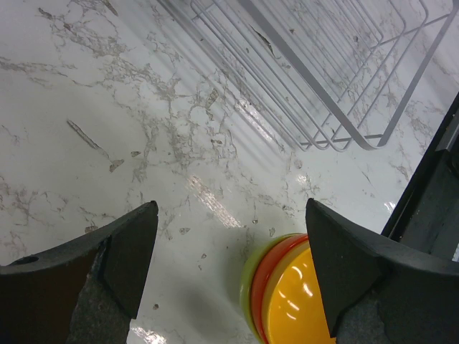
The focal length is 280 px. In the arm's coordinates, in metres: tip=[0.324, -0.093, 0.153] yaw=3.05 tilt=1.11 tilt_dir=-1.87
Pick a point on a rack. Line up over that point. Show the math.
Rack: pixel (323, 93)
Spot straight below the gripper: (175, 216)
Error right in the image ≈ 0.101 m
Error up in the image ≈ 0.104 m
Image right, in the arm's axes = (cos(yaw), sin(yaw)) = (cos(3.05), sin(3.05)) = (-0.996, 0.091)
Image up, in the arm's axes = (-sin(yaw), cos(yaw)) = (-0.091, -0.996)
Move = error right × image right + error up × image up = 0.101 × (-0.996, 0.091) + 0.104 × (-0.091, -0.996) = (-0.110, -0.094) m
Target = tip + move = (0.324, -0.093) + (-0.110, -0.094) = (0.214, -0.187) m
Distance to move = √((-0.110)² + (-0.094)²) = 0.145 m
Already lined up (within 0.02 m)? 0.145 ≥ 0.02, so no
